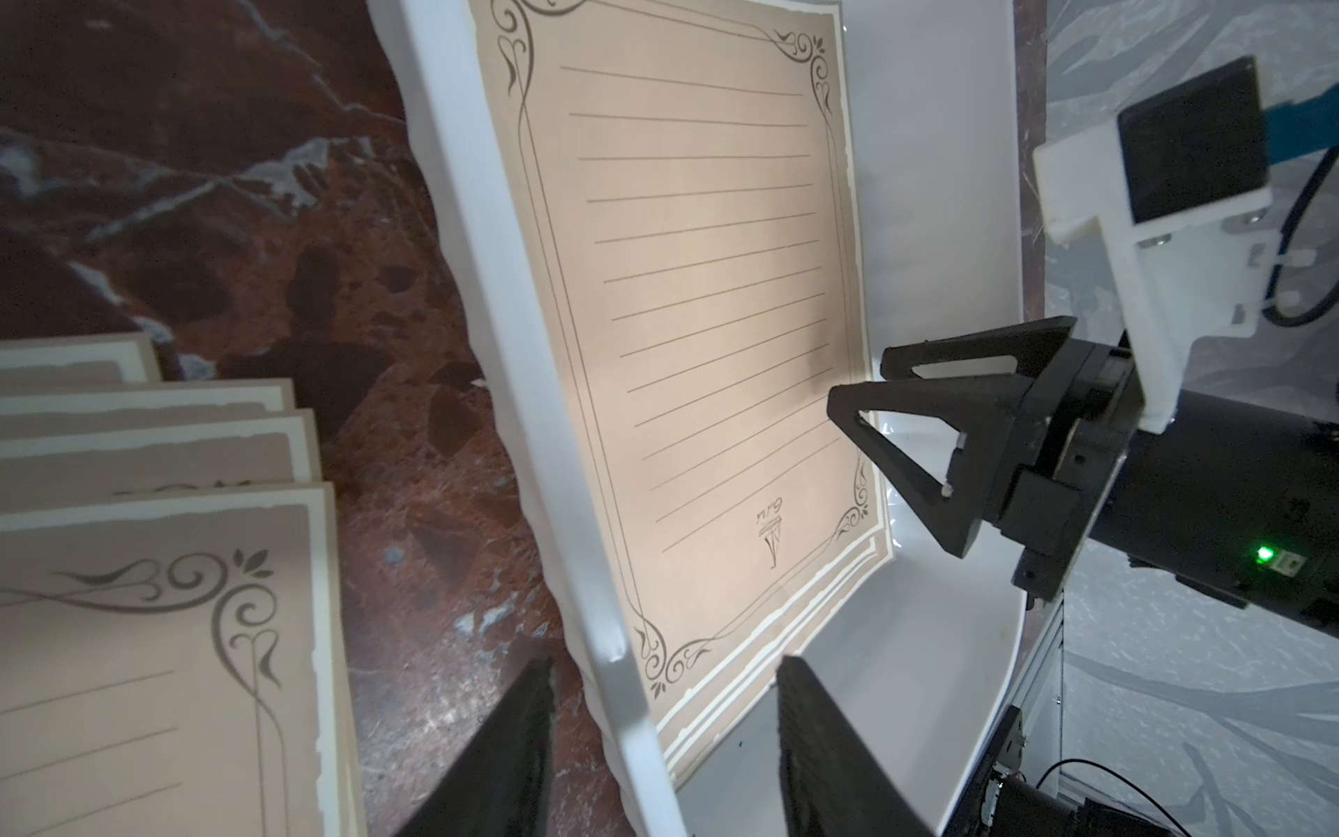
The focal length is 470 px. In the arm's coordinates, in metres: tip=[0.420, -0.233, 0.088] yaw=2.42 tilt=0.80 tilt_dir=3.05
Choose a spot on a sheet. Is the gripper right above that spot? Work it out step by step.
Sheet: pixel (671, 111)
Where the gripper would land: (523, 578)
Offset right in the image ≈ 0.053 m
Offset up in the image ≈ 0.152 m
Image right, in the arm's axes = (cos(yaw), sin(yaw)) = (cos(2.42), sin(2.42)) = (-0.751, 0.661)
Image up, in the arm's axes = (-sin(yaw), cos(yaw)) = (-0.661, -0.751)
Move = offset right × image right + offset up × image up = 0.053 × (-0.751, 0.661) + 0.152 × (-0.661, -0.751) = (-0.140, -0.079) m
Goal = tip + move = (0.420, -0.233) + (-0.140, -0.079) = (0.280, -0.312) m
Length of the move = √((-0.140)² + (-0.079)²) = 0.161 m
Lined up (within 0.02 m)? 0.161 ≥ 0.02, so no
